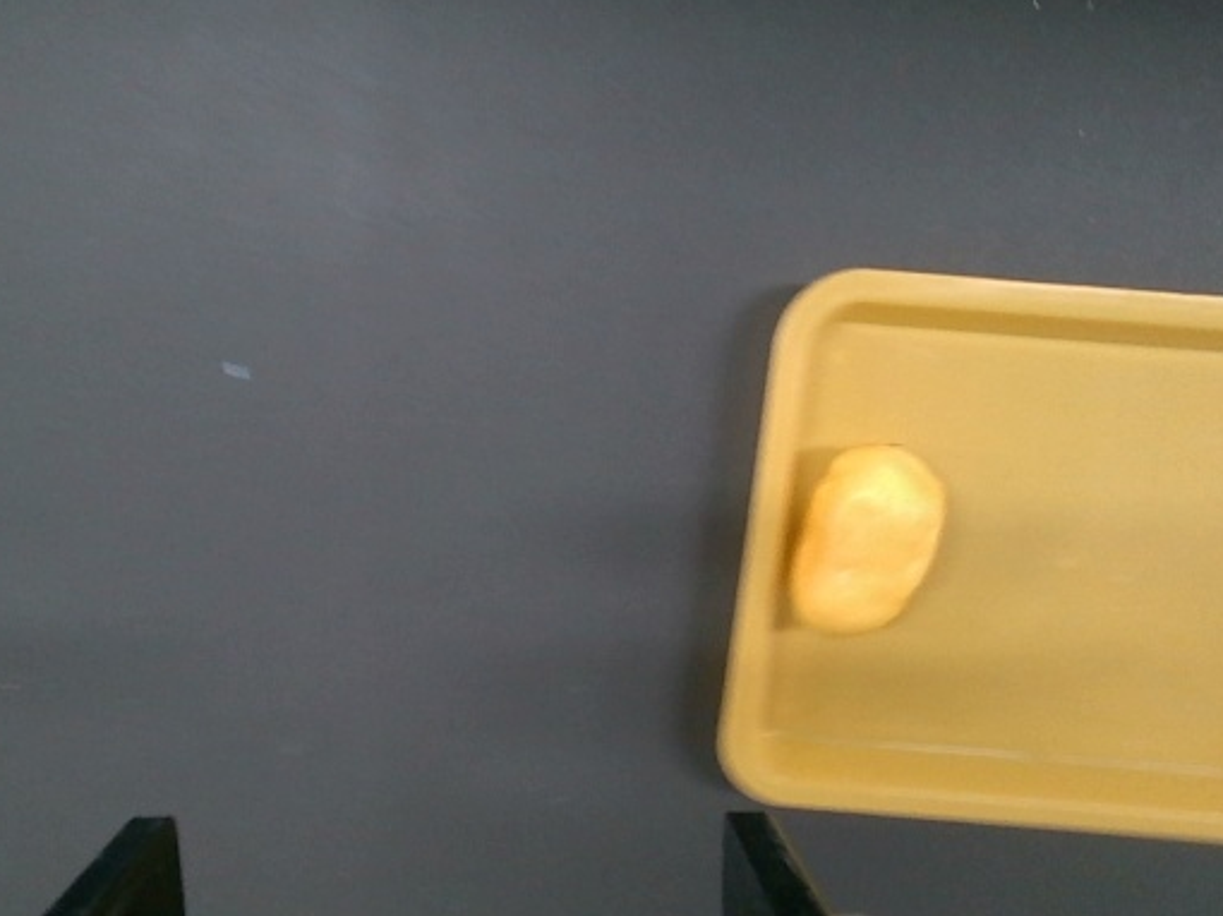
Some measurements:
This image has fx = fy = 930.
I'd like to know the width of the yellow-tan potato. Round it.
6 centimeters.

What is the longest dimension of the yellow-tan potato? Round it.
9 centimeters.

Give the depth of the yellow-tan potato relative to the camera. Round it.
41 centimeters.

